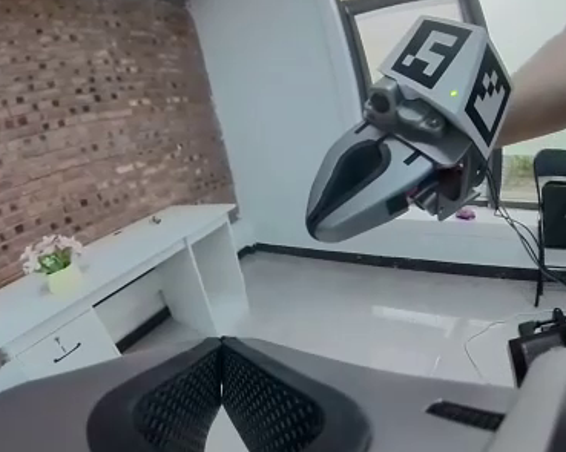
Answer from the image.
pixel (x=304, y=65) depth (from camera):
1519 mm
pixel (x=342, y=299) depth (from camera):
1569 mm
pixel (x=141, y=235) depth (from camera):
1059 mm
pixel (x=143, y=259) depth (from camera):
790 mm
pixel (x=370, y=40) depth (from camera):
1535 mm
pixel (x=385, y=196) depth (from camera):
166 mm
